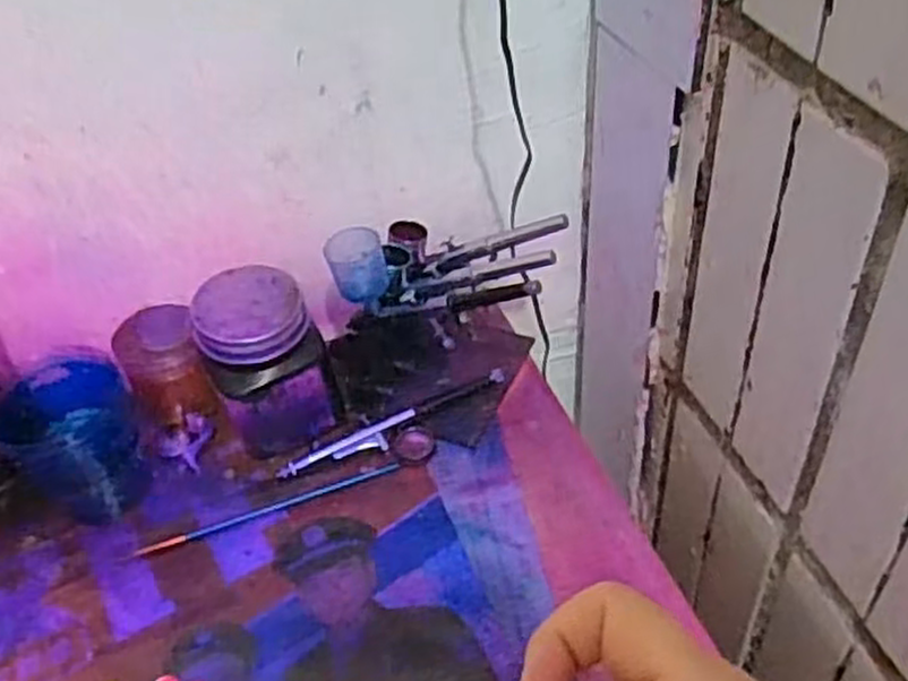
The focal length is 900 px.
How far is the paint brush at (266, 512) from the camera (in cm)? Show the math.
Edges: (134, 555), (399, 465)
Actual size parallel to the image plane ≈ 16.2 cm
Size in pixels = √((399 − 134)² + (555 − 465)²) = 280 px
Depth = focal length × actual size / size in pixels = 900 × 16.2 / 280 = 52.1 cm
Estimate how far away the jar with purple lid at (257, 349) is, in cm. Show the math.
Edges: (223, 270), (306, 445)
Actual size parallel to the image plane ≈ 11.5 cm
Size in pixels = √((306 − 223)² + (445 − 270)²) = 194 px
Depth = focal length × actual size / size in pixels = 900 × 11.5 / 194 = 53.4 cm
